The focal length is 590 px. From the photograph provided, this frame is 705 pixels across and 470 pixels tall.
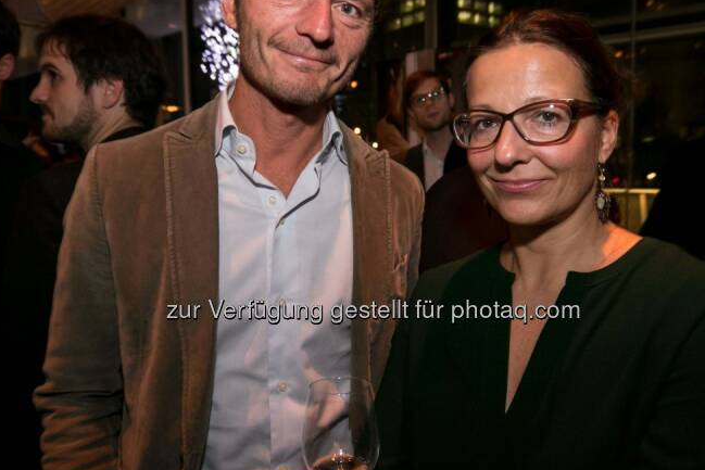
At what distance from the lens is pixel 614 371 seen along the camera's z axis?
1.03 metres

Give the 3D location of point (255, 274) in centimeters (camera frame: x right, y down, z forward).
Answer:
(-23, 9, 144)

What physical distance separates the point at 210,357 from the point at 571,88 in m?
0.98

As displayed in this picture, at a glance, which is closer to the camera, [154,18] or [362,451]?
[362,451]

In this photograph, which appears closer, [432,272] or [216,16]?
[432,272]

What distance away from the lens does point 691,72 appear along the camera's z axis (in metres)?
4.68

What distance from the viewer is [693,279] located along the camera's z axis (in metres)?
1.02

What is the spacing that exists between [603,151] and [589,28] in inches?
10.6

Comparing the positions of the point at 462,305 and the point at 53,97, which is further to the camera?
the point at 53,97

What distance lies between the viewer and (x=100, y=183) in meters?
1.36

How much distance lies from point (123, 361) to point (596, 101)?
1.18 metres

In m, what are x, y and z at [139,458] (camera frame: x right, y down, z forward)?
(-0.46, 0.49, 1.33)

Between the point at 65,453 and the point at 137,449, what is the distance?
17cm

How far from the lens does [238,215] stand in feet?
4.75

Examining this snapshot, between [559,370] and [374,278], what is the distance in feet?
1.78

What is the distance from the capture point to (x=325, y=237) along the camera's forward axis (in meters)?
1.51

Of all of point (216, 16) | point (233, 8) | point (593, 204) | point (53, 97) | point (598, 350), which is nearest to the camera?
point (598, 350)

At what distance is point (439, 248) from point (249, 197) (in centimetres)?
113

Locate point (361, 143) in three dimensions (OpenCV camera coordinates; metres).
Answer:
(0.03, -0.25, 1.64)

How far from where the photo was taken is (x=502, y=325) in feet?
4.10

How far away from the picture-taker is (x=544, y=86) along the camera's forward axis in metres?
1.18

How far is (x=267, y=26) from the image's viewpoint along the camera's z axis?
139cm

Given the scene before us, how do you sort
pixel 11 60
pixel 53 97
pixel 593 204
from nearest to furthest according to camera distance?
pixel 593 204 → pixel 53 97 → pixel 11 60
